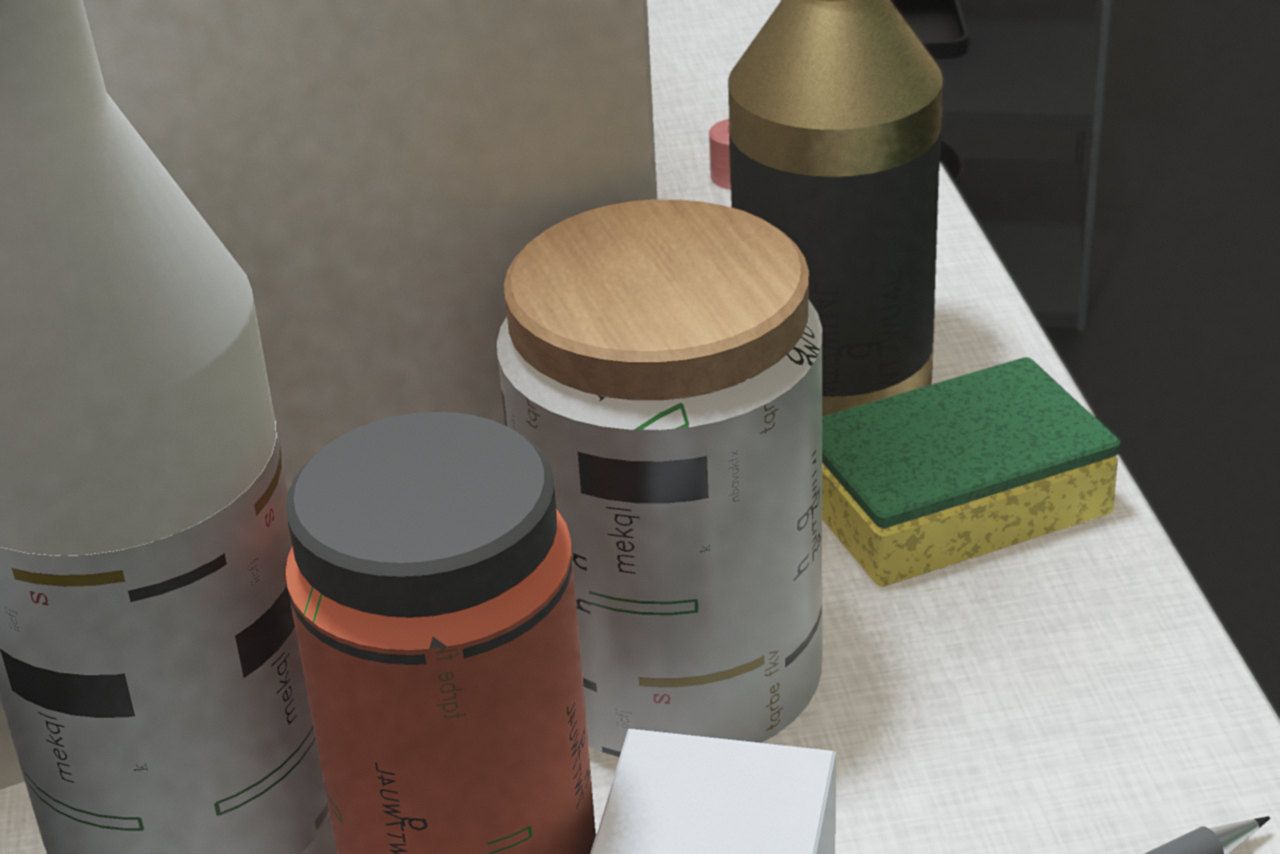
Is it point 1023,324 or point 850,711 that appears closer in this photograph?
point 850,711

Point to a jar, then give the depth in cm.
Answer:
[678,459], 55.0 cm

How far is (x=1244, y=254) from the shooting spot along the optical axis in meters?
2.278

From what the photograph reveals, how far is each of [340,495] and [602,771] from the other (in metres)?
0.175

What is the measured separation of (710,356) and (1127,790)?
178 millimetres

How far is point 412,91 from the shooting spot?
56.4 cm

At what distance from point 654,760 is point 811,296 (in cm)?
22.8

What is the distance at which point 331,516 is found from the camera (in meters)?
0.468

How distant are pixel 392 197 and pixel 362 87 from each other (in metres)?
0.033

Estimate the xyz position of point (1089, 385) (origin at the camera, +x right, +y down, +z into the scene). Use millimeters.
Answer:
(432, -40, 2098)

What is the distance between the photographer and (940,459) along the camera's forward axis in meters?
0.681

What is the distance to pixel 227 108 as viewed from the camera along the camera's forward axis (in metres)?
0.545

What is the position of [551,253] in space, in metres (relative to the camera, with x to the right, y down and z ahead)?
(-0.023, -0.046, 0.578)

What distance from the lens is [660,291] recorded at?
0.560 m

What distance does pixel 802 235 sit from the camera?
70.4 cm

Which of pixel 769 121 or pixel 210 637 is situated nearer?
pixel 210 637

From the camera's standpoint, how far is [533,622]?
1.548 ft
